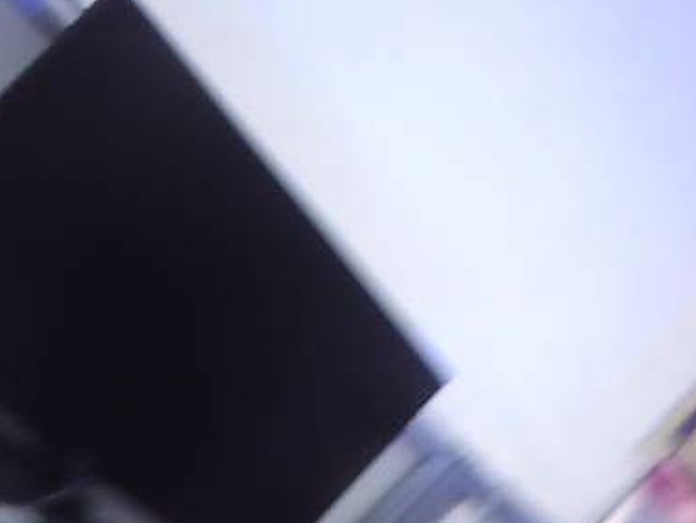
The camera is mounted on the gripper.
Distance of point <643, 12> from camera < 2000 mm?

yes

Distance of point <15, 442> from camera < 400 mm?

no

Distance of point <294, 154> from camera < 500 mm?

no

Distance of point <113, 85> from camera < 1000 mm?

yes

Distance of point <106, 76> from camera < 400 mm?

no

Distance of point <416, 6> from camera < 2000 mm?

yes

